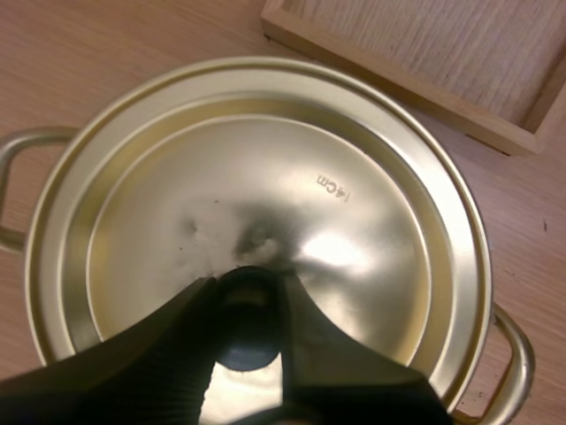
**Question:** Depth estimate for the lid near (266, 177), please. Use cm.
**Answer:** Approximately 13.4 centimetres.

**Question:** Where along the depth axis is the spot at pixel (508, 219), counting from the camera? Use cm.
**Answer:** Approximately 20.7 centimetres.

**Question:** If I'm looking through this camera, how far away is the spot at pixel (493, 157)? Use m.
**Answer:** Approximately 0.201 metres.

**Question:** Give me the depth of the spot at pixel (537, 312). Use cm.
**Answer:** Approximately 21.5 centimetres.

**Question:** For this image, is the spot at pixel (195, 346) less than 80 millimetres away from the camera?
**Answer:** No.

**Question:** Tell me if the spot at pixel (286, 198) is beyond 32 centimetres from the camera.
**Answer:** No.

